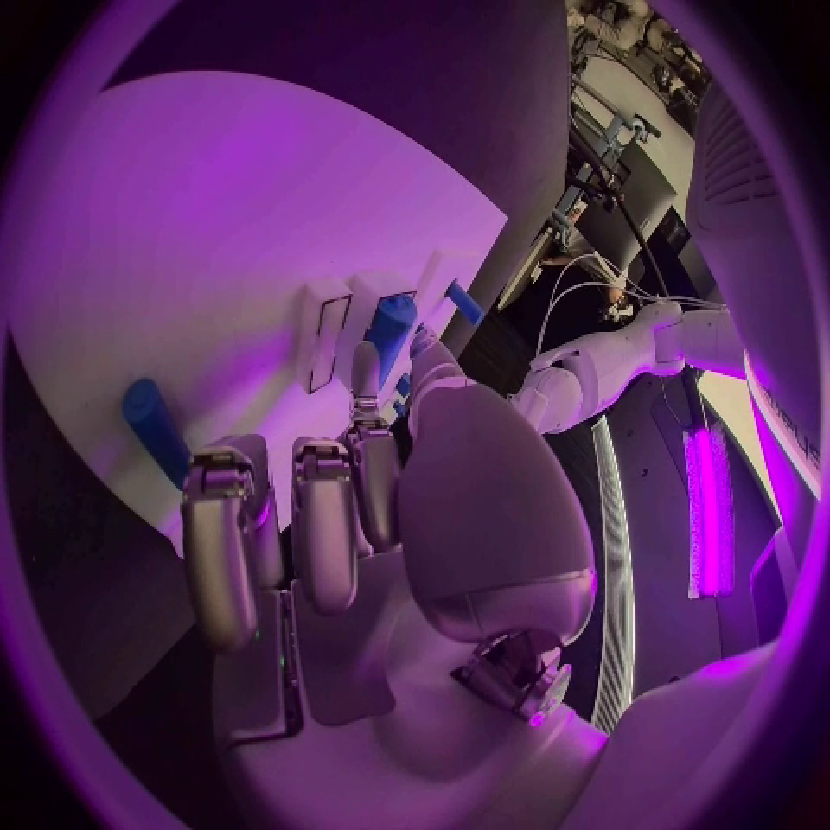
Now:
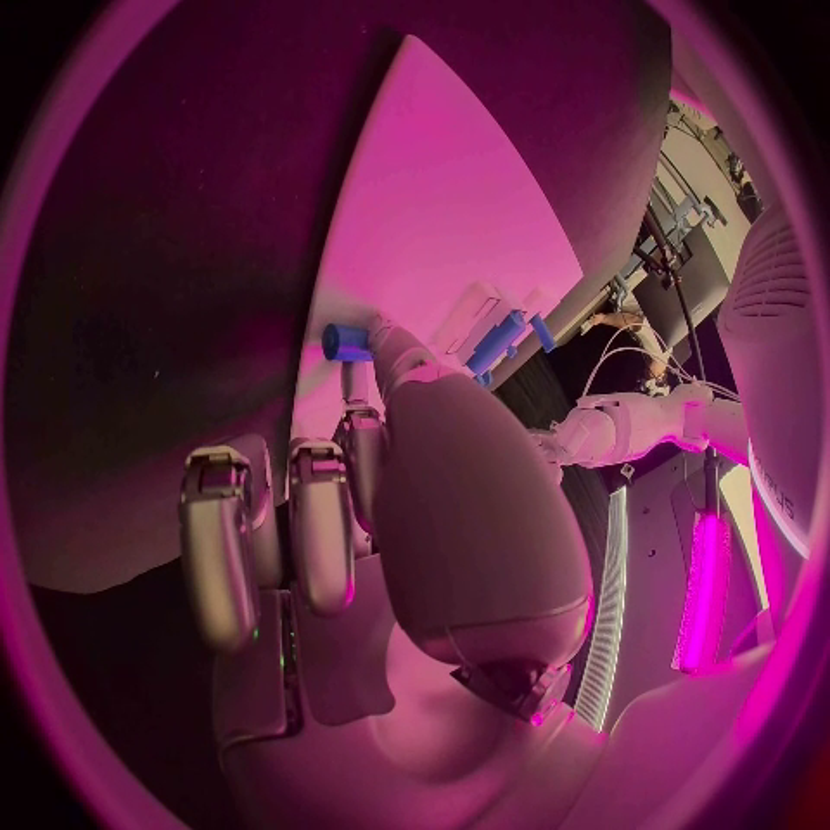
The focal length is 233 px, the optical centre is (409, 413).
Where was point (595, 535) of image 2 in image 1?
[585, 472]
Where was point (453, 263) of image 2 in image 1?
[237, 293]
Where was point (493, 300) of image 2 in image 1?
[339, 302]
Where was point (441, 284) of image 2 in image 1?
[239, 326]
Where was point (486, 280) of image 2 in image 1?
[326, 279]
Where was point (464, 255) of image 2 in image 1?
[247, 272]
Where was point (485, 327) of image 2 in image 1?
[354, 338]
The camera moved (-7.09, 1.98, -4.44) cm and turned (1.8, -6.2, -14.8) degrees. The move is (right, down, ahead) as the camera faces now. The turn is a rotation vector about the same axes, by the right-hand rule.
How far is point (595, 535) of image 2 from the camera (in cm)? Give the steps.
In image 1: (585, 472)
Lens distortion: too large to triangulate
Estimated depth ≈ 169.1 cm
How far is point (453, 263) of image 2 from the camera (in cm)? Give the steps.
In image 1: (237, 293)
Lens distortion: too large to triangulate
Estimated depth ≈ 12.1 cm
